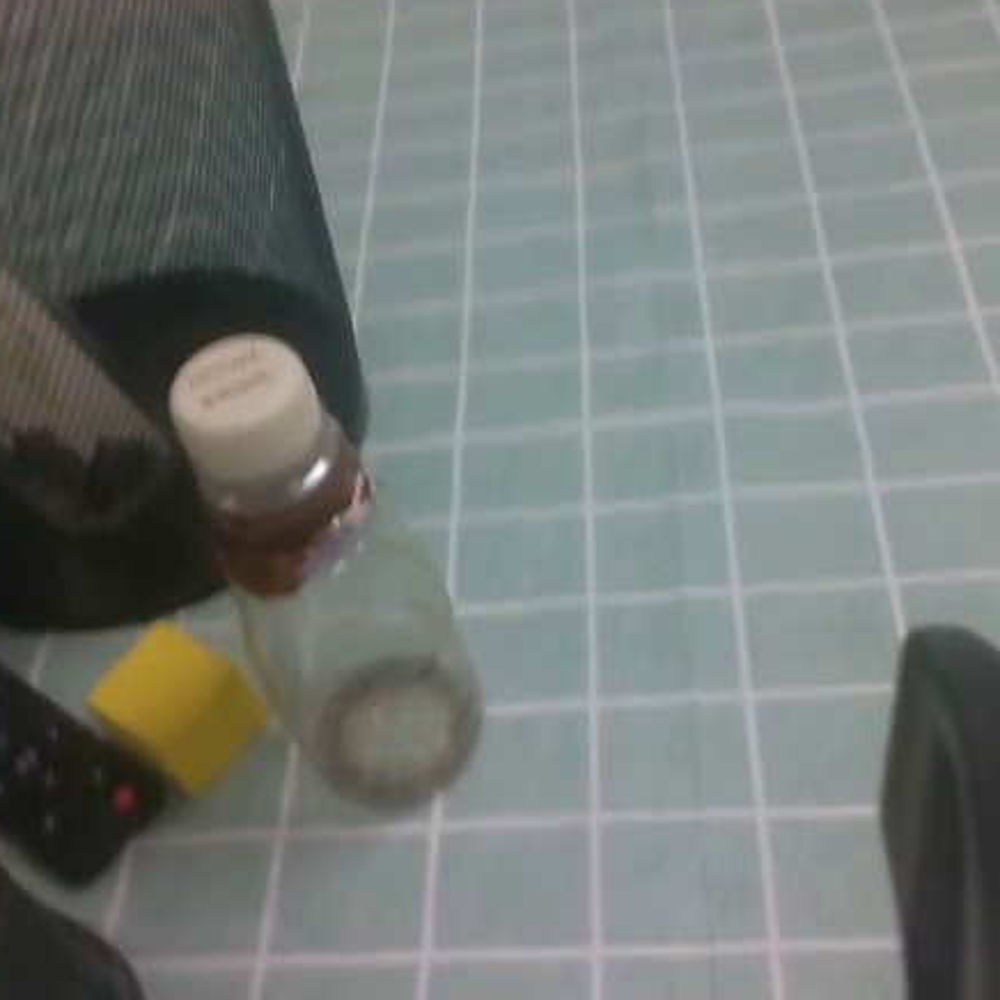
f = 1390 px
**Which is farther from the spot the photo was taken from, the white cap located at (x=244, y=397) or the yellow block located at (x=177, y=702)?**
The yellow block sits farther back.

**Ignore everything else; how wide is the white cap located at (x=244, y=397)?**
Somewhere near 32 mm.

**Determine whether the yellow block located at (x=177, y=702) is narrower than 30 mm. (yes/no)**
No

